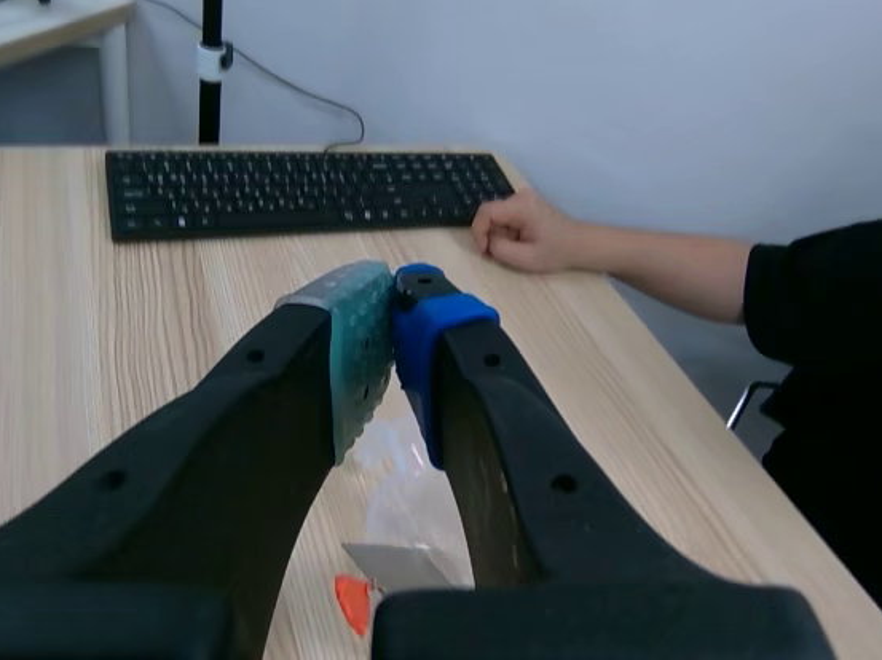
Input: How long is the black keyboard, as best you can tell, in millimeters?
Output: Best guess, 407mm.
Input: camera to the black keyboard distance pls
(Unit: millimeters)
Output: Roughly 609mm.
